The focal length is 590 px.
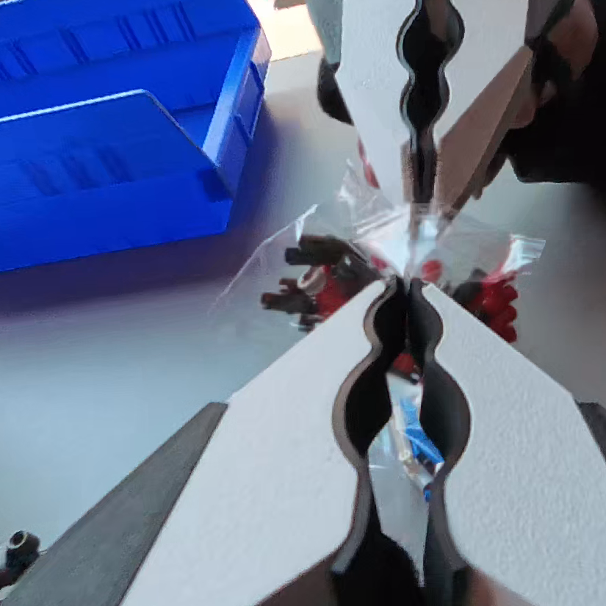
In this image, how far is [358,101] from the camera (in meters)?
0.179

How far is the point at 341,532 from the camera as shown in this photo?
0.239 feet

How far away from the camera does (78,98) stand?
0.562 metres

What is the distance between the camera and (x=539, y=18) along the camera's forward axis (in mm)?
171

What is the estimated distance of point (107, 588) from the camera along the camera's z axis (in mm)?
71

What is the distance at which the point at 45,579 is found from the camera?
73 millimetres

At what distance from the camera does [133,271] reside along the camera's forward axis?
0.410 meters

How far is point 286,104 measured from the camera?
0.514m

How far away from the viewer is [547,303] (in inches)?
11.01
